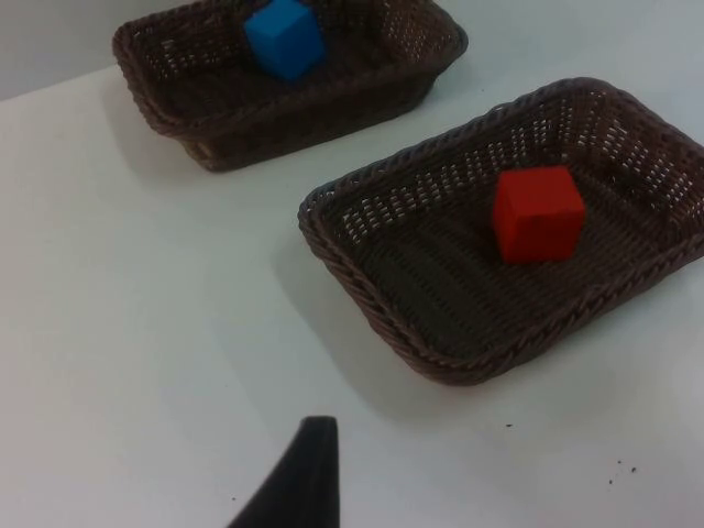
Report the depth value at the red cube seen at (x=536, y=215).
46.9 centimetres

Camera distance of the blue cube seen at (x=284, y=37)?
62.7 centimetres

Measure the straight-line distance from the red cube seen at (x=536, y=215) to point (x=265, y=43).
31.9 centimetres

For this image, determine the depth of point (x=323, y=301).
50.5 centimetres

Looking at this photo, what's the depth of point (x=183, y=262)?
53.5 centimetres

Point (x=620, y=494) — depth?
40.4 centimetres

